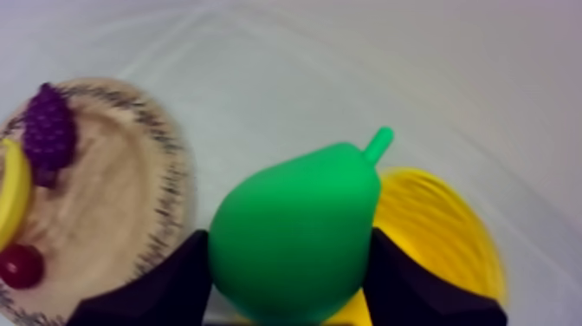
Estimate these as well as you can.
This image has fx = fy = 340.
Is point (x=391, y=194) at a shallower depth than point (x=111, y=91)? (Y/N)
=> Y.
Is point (x=30, y=159) at a shallower depth than point (x=203, y=54)? (Y/N)
=> Y.
Point (x=372, y=136) — depth (mm)? Reply in plain English.
=> That's 391mm.
What's the as-the-crow-flies distance from point (x=30, y=159) to point (x=203, y=54) (mm)? Reply in plain English.
=> Just about 244mm.
what depth is point (x=82, y=16) at
[mm] Reply in plain English.
=> I'd estimate 387mm.
please estimate depth for point (x=299, y=30)
[mm] Reply in plain English.
=> Roughly 431mm from the viewpoint.
Give me the direct distance from point (x=82, y=16) to point (x=111, y=91). [mm] Reply in plain English.
=> Close to 174mm.
Measure point (x=372, y=136) to point (x=299, y=30), straight line. [mm] Reply in plain English.
=> I get 176mm.
